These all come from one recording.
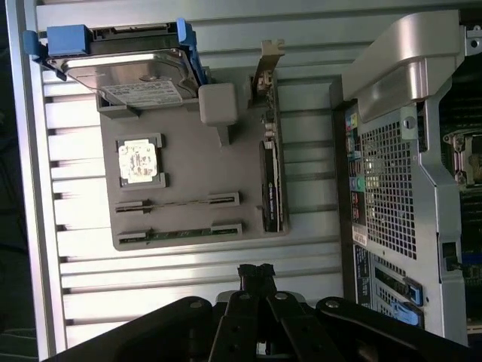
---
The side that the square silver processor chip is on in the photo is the left.
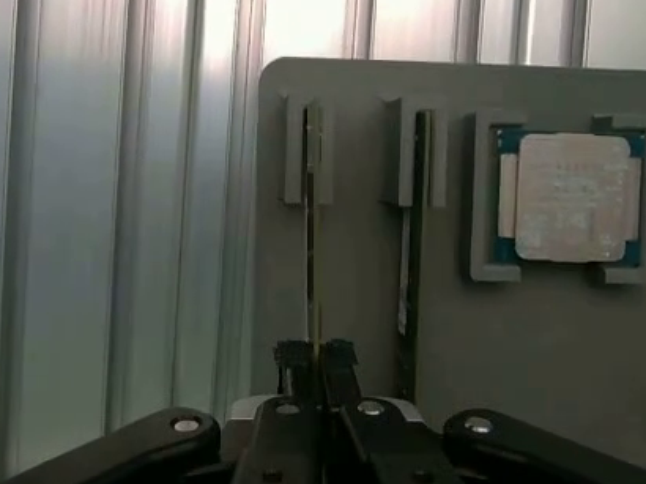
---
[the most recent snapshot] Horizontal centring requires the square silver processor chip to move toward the left.
